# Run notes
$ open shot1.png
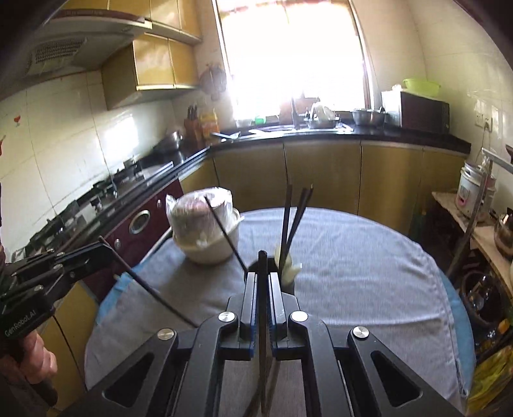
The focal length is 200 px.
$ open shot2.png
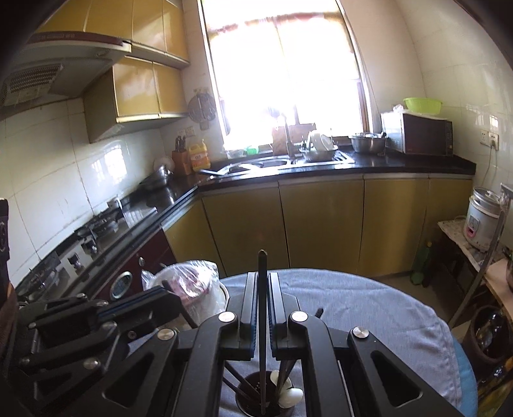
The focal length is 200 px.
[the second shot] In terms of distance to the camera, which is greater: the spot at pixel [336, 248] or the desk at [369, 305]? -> Farther: the spot at pixel [336, 248]
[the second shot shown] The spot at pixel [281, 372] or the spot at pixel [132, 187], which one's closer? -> The spot at pixel [281, 372] sits closer.
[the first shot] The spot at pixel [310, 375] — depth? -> 4.4cm or so.
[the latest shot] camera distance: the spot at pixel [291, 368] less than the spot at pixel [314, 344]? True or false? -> False
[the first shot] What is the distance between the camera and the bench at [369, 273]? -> It's about 36.5cm away.
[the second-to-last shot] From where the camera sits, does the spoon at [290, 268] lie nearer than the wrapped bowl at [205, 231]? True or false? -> True
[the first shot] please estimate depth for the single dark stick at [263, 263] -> Around 12.7cm.
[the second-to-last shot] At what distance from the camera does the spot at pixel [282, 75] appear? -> I'd estimate 135.4cm.
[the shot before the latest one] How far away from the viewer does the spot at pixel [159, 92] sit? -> It's 108.0cm away.
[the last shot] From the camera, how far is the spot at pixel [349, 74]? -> 115.5cm or so.
